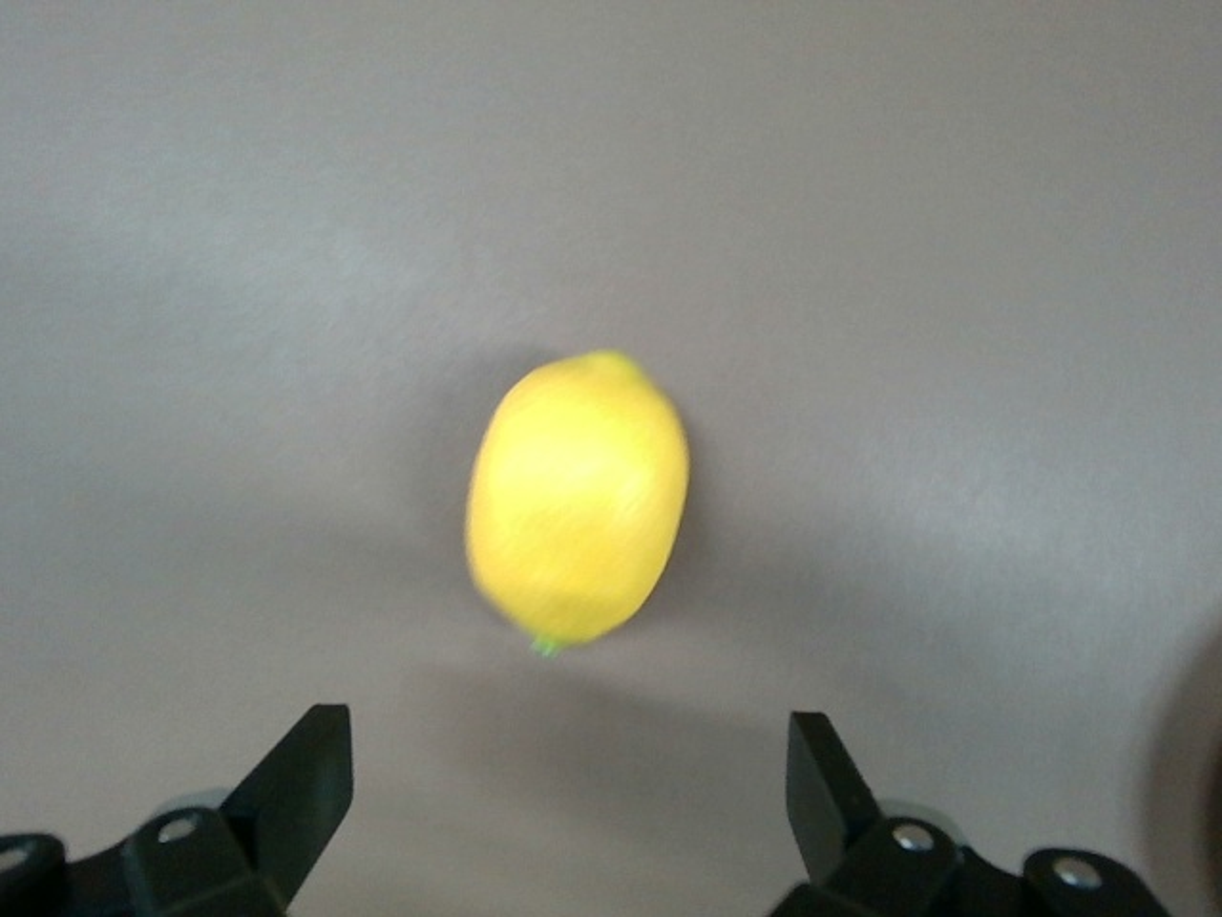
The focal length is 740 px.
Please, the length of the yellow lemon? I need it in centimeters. 8.2
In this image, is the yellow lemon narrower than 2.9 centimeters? No.
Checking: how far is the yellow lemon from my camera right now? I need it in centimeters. 19.1
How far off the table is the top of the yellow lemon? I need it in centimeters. 6.3
